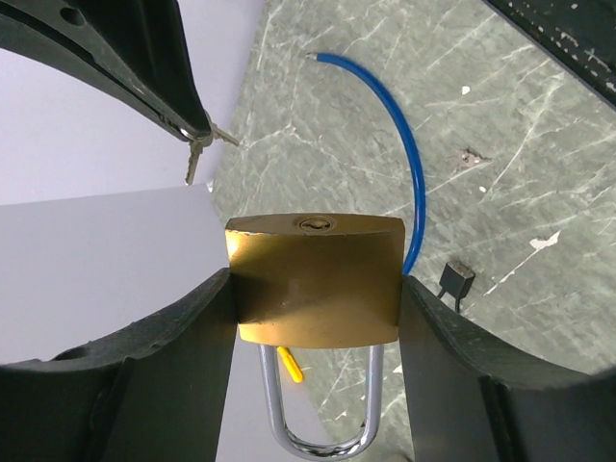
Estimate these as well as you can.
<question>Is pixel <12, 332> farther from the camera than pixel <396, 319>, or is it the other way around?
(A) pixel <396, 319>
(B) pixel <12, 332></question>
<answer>B</answer>
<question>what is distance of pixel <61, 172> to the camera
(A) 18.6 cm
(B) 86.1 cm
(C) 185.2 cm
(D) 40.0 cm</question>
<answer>B</answer>
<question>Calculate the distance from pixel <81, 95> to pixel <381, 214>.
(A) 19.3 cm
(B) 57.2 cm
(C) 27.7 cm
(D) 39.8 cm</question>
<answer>B</answer>
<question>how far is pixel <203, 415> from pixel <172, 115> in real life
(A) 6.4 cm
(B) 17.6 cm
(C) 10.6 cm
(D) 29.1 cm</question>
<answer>B</answer>
